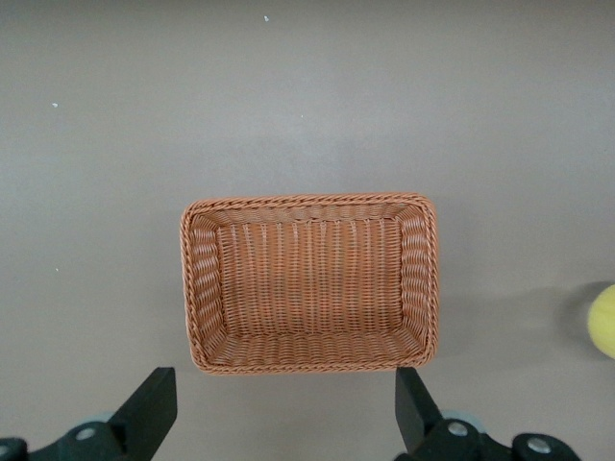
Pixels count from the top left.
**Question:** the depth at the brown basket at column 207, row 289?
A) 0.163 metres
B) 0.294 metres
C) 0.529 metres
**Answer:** C

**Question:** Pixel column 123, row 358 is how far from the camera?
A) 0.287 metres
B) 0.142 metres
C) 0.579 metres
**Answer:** C

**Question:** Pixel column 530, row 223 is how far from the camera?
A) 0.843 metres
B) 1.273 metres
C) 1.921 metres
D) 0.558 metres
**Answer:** D

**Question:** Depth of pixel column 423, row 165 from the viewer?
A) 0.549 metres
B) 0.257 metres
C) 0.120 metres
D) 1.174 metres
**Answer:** A

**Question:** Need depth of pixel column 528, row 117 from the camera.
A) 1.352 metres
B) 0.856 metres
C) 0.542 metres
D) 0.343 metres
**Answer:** C

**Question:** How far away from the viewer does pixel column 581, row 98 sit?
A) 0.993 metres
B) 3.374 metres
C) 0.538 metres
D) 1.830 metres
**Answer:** C

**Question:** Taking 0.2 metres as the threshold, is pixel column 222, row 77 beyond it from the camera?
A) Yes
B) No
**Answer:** A

